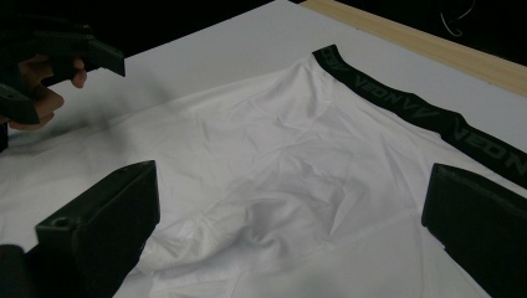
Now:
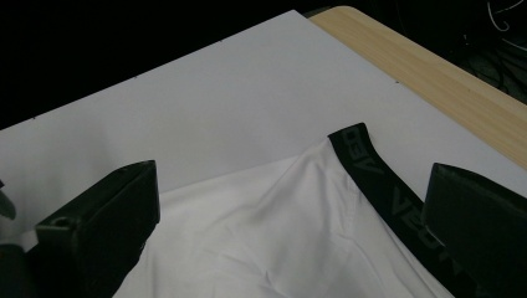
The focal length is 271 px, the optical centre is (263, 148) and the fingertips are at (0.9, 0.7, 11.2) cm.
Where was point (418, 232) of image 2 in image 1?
[372, 92]
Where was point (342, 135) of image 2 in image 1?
[321, 52]
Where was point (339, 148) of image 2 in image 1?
[319, 59]
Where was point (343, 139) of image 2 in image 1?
[322, 54]
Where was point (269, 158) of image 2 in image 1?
[268, 70]
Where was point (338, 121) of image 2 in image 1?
[317, 45]
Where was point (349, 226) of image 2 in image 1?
[329, 94]
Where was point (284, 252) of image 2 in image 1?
[282, 117]
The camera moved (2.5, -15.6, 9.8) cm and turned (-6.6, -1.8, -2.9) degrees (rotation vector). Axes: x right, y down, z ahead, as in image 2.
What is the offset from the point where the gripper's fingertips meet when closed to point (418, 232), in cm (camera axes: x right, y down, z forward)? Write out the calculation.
In image 1: (372, 92)
Lens distortion: small
Corrected for the turn = (372, 92) rotated by (6.6, 1.8, 2.9) degrees = (389, 64)
Shift in y = 64 - 232 = -168 px
Pixels from centre = 64 - 148 = -84 px
Depth = (focal length * move down - pixels from centre * move ahead) / shift = (271 * (-15.6) - (-84) * 9.8) / (-168) = (-4227.6 - (-823.2)) / (-168) = -3404.4 / (-168) = 20.3 cm
Right of the camera = (x - centre x) * depth / focal length = (418 - 263) * 20.3 / 271 = 11.6 cm
Down from the camera = (y - centre y) * depth / focal length = (232 - 148) * 20.3 / 271 = 6.3 cm
Offset = (right, down, depth) - fingertips = (11.6, 6.3, 20.3) - (0.9, 0.7, 11.2) = (10.7, 5.6, 9.1) cm
Would closing now pinch that exact spot? no
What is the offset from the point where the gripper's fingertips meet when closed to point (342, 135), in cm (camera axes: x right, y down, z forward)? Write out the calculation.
In image 1: (321, 52)
Lens distortion: small
Corrected for the turn = (321, 52) rotated by (6.6, 1.8, 2.9) degrees = (339, 18)
Shift in y = 18 - 135 = -117 px
Pixels from centre = 18 - 148 = -130 px
Depth = (focal length * move down - pixels from centre * move ahead) / shift = (271 * (-15.6) - (-130) * 9.8) / (-117) = (-4227.6 - (-1274)) / (-117) = -2953.6 / (-117) = 25.2 cm
Right of the camera = (x - centre x) * depth / focal length = (342 - 263) * 25.2 / 271 = 7.3 cm
Down from the camera = (y - centre y) * depth / focal length = (135 - 148) * 25.2 / 271 = -1.2 cm
Offset = (right, down, depth) - fingertips = (7.3, -1.2, 25.2) - (0.9, 0.7, 11.2) = (6.4, -1.9, 14.0) cm
Would closing now pinch that exact spot? no
